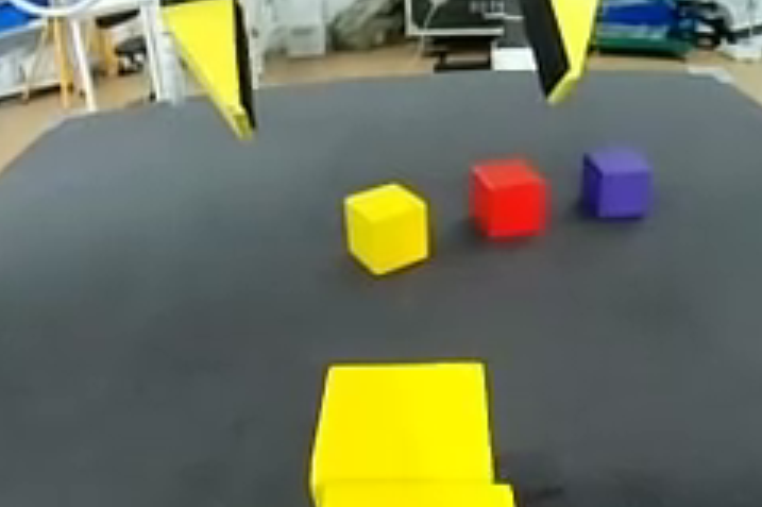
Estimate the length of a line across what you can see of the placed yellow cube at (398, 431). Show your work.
True span ≈ 3.0 cm
Endpoints: (313, 437), (488, 425)
Span in pixels = sqrt((488 - 313)^2 + (437 - 425)^2) = 175 px
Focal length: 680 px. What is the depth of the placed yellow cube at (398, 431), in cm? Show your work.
Depth = focal length * true span / span in pixels = 680 * 3.0 / 175 = 11.7 cm
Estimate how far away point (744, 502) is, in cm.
20.4
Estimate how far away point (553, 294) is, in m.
0.31
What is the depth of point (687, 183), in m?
0.41
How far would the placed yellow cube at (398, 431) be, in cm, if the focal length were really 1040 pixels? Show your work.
Depth = focal length * true span / span in pixels = 1040 * 3.0 / 175 = 17.8 cm
